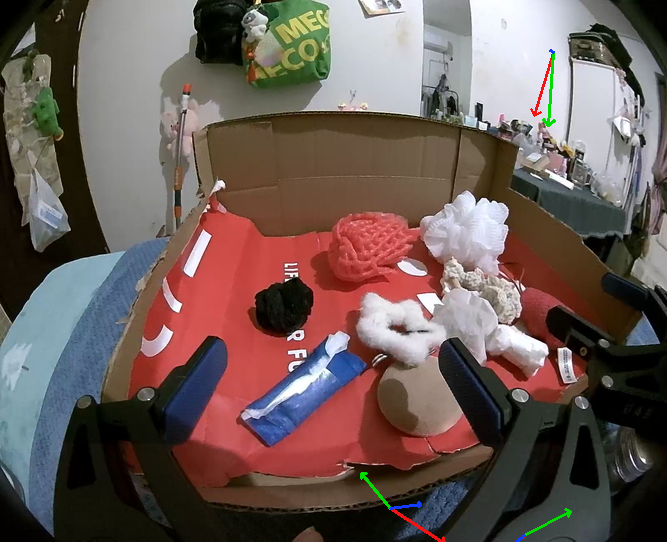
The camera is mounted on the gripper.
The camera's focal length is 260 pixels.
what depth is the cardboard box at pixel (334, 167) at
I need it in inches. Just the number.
10.1
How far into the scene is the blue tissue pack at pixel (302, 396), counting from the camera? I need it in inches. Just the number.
4.8
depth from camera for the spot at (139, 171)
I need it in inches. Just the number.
36.5
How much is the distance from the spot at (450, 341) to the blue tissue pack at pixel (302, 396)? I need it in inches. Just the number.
3.1
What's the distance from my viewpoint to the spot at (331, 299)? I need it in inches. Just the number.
8.1
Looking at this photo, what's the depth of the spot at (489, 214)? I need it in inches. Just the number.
8.4
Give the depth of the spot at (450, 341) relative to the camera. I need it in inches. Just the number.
3.9
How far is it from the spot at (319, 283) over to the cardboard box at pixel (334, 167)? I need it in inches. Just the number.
4.9
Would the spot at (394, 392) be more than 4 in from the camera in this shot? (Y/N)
Y.
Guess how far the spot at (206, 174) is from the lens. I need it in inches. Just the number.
8.6
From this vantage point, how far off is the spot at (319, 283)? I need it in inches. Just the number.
8.8
